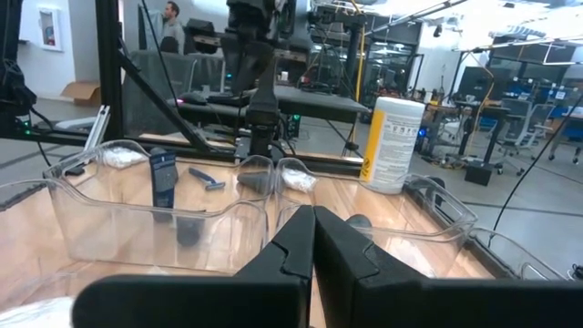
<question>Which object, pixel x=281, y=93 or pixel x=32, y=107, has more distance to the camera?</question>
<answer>Pixel x=281, y=93</answer>
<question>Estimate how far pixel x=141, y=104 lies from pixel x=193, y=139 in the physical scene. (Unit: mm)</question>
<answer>193 mm</answer>
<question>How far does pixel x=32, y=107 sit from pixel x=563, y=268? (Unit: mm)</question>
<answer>3436 mm</answer>
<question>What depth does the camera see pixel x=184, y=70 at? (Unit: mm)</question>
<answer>1421 mm</answer>
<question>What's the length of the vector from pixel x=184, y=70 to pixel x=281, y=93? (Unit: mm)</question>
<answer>559 mm</answer>
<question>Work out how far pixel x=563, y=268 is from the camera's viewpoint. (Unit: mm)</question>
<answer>2372 mm</answer>
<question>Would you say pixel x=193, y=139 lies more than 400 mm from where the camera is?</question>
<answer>Yes</answer>
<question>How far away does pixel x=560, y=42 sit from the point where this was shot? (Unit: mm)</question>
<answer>4601 mm</answer>
